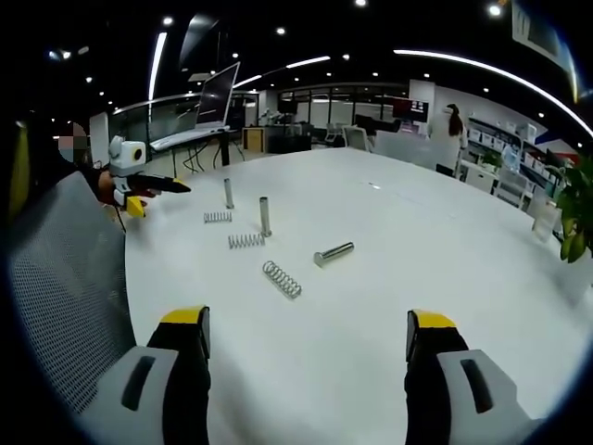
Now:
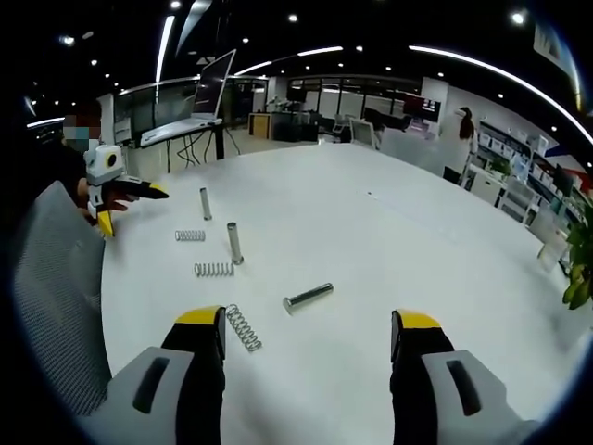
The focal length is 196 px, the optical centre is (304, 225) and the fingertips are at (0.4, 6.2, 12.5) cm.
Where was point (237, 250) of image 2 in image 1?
[267, 223]
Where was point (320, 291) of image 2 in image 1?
[344, 249]
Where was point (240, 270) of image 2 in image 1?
[270, 240]
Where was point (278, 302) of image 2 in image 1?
[310, 258]
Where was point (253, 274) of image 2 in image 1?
[283, 241]
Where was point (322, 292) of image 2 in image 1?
[346, 249]
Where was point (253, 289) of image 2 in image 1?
[285, 251]
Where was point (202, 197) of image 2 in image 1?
[226, 187]
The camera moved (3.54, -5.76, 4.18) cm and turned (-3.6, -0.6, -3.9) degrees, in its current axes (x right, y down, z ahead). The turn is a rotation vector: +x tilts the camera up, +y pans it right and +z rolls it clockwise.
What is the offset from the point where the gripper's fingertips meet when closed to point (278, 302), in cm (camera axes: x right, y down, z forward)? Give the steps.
Match in image 1: (310, 258)
Lens distortion: too large to triangulate
Estimated depth ≈ 20.5 cm
Right of the camera ≈ -2.9 cm
Down from the camera ≈ 8.5 cm
Offset = (right, down, depth) - fingertips = (-2.9, 8.5, 20.5) - (0.4, 6.2, 12.5) = (-3.3, 2.3, 8.0) cm
Between the fingers? no
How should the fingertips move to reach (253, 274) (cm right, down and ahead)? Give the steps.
Match in image 1: (283, 241)
Lens distortion: small
Without the rotation = (283, 241) rotated by (3.6, 0.6, 3.9) degrees = (285, 227)
Shift in y = 227 - 274 = -47 px
Pixels from centre = 227 - 225 = 2 px
Depth = (focal length * move down - pixels from centre * move ahead) / shift = (196 * (-5.76) - 2 * 4.18) / (-47) = (-1128.96 - 8.36) / (-47) = -1137.32 / (-47) = 24.2 cm
Right of the camera ≈ -6.6 cm
Down from the camera ≈ 6.4 cm
Offset = (right, down, depth) - fingertips = (-6.6, 6.4, 24.2) - (0.4, 6.2, 12.5) = (-7.0, 0.2, 11.7) cm
Between the fingers? no
